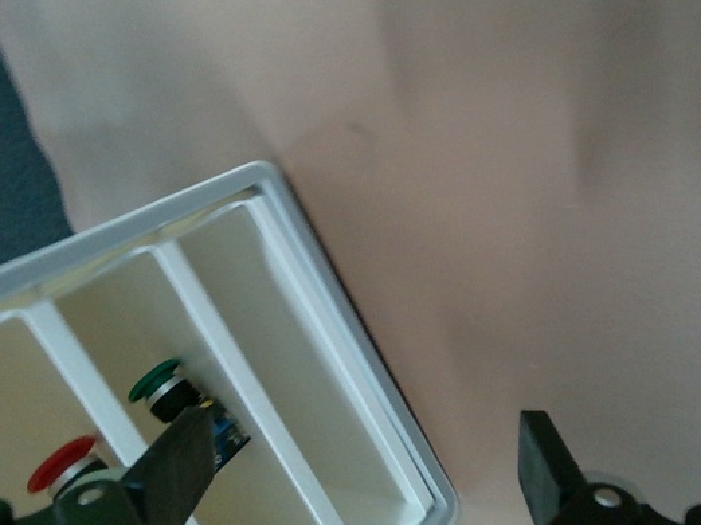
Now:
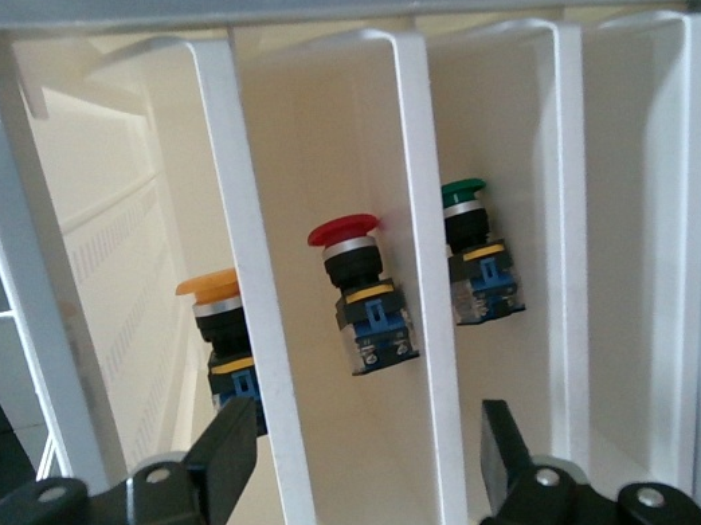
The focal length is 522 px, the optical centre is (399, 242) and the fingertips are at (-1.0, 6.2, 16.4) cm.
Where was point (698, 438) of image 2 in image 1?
[416, 465]
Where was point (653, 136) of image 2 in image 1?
[273, 273]
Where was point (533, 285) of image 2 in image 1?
[245, 418]
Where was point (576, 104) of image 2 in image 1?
[194, 286]
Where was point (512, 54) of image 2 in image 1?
[139, 270]
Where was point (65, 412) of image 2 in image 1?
out of view
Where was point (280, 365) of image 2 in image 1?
out of view
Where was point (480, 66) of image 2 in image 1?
[125, 284]
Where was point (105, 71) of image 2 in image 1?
out of view
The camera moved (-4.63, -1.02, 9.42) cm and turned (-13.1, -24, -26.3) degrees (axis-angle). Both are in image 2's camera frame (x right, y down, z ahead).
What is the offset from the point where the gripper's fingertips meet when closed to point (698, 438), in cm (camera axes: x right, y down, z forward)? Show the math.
Same point in image 1: (416, 465)
Lens distortion: small
With the camera's turn undone = (416, 465) rotated by (13.1, 24, 26.3) degrees = (556, 381)
Parallax in x = 556 - 698 = -142 px
Pixels from centre = 556 - 399 = 157 px
Depth = (focal length * move right - pixels from centre * move ahead) / parallax = (522 * (-4.63) - 157 * 9.42) / (-142) = (-2416.86 - 1478.94) / (-142) = -3895.8 / (-142) = 27.4 cm
Right of the camera ~ 15.9 cm
Down from the camera ~ 10.5 cm
Offset = (right, down, depth) - fingertips = (15.9, 10.5, 27.4) - (-1.0, 6.2, 16.4) = (16.9, 4.3, 11.0) cm
Between the fingers? no
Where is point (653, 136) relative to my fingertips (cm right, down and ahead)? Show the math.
Same point in image 1: (273, 273)
Lens distortion: small
With the camera's turn undone = (273, 273) rotated by (13.1, 24, 26.3) degrees = (515, 146)
Parallax in x = 515 - 653 = -138 px
Pixels from centre = 515 - 399 = 116 px
Depth = (focal length * move right - pixels from centre * move ahead) / parallax = (522 * (-4.63) - 116 * 9.42) / (-138) = (-2416.86 - 1092.72) / (-138) = -3509.58 / (-138) = 25.4 cm
Right of the camera = (x - centre x) * depth / focal length = (653 - 399) * 25.4 / 522 = 12.4 cm
Down from the camera = (y - centre y) * depth / focal length = (136 - 242) * 25.4 / 522 = -5.2 cm
Offset = (right, down, depth) - fingertips = (12.4, -5.2, 25.4) - (-1.0, 6.2, 16.4) = (13.4, -11.4, 9.0) cm
Between the fingers? no
